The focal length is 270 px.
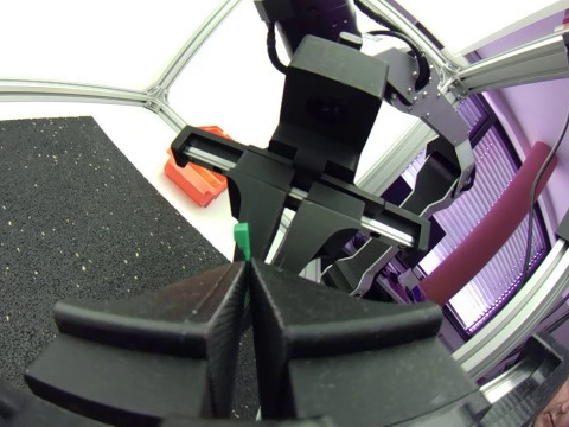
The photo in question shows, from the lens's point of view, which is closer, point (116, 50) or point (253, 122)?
point (116, 50)

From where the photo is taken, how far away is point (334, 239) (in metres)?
0.14

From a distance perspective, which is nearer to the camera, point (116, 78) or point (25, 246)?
point (25, 246)

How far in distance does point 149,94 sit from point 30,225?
27.35 inches

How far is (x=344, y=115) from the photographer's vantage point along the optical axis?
11.4 cm

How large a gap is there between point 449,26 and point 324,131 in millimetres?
736

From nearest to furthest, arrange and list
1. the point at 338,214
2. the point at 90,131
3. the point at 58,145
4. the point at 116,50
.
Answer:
the point at 338,214
the point at 58,145
the point at 90,131
the point at 116,50

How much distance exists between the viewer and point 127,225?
35.7 centimetres

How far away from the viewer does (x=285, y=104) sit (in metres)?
0.12

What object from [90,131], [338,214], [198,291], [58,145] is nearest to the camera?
[198,291]

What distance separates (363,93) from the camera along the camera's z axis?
0.10 m

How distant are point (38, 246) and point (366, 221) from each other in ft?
1.08

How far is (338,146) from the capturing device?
0.439 feet

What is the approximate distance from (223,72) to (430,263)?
283.9 centimetres

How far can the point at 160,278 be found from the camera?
341 millimetres

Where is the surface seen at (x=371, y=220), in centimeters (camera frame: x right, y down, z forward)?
(5.0, 0.4, 14.7)

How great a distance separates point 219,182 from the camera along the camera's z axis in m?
0.75

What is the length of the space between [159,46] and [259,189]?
30.73 inches

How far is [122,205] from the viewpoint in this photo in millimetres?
376

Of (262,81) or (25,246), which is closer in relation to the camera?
(25,246)

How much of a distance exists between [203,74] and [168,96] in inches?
5.88

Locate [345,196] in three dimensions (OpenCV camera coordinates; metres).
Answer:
(0.031, -0.008, 0.135)

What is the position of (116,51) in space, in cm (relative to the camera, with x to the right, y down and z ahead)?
(-42.1, -41.6, 49.8)
